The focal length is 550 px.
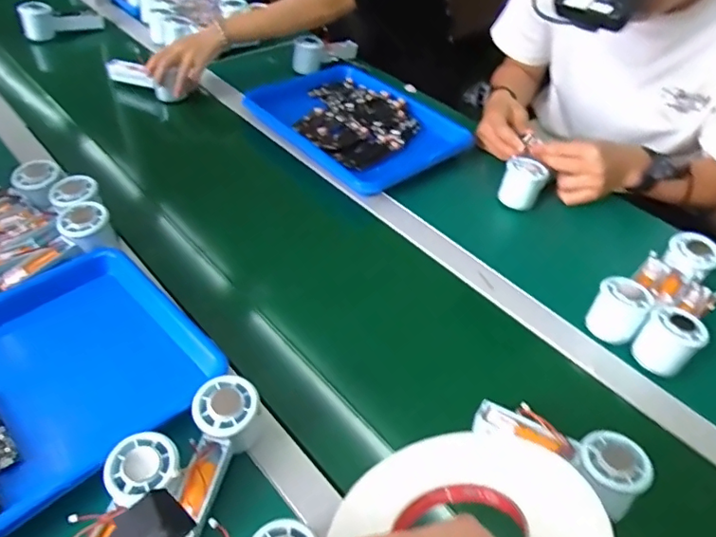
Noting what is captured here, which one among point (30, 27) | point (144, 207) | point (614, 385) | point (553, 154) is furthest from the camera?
point (144, 207)

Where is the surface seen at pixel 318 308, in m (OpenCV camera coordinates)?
(-0.113, 0.114, 1.552)

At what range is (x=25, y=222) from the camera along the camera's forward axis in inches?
25.64

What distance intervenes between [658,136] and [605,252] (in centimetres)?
27.1

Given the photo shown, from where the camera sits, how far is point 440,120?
975mm

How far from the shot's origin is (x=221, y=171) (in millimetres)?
1166

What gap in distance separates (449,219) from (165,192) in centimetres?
72.1

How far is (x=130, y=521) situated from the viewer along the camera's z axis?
0.886 feet

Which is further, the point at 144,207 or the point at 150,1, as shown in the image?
the point at 144,207

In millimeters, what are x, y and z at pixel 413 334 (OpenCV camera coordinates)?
(157, 189, 1581)

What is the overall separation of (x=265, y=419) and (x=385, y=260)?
95.2cm

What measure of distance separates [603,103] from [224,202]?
31.94 inches

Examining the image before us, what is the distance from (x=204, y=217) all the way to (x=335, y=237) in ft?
1.07

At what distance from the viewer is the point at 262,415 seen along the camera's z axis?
21.19 inches

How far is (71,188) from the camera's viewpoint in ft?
2.25

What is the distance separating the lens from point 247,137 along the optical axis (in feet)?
3.50

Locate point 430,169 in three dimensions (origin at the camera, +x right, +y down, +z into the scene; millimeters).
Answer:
(114, -157, 875)

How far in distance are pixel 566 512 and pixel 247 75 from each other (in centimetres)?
98.3

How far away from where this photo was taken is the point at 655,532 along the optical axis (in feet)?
2.72

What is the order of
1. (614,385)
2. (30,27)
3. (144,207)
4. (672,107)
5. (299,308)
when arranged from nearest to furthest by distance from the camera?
(614,385) → (672,107) → (30,27) → (144,207) → (299,308)

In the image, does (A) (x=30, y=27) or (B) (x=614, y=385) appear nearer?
(B) (x=614, y=385)

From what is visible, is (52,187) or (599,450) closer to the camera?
(599,450)

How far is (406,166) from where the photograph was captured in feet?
2.78
